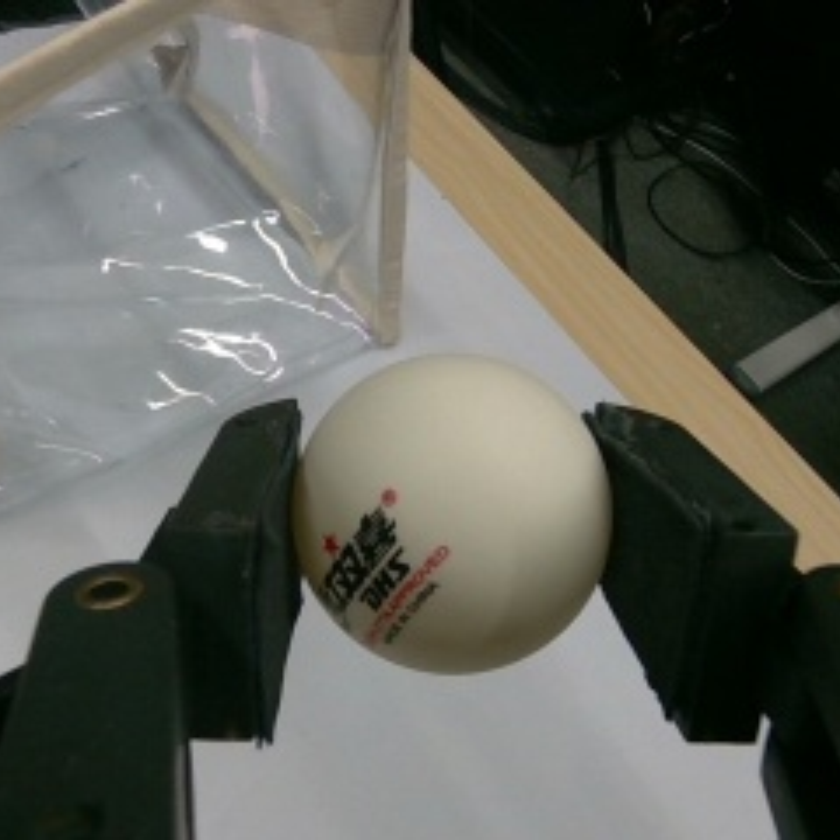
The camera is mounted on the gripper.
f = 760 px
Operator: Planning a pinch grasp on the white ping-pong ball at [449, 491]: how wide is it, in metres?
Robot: 0.034 metres or so.
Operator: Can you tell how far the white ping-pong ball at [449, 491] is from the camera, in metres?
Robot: The white ping-pong ball at [449, 491] sits about 0.075 metres away.
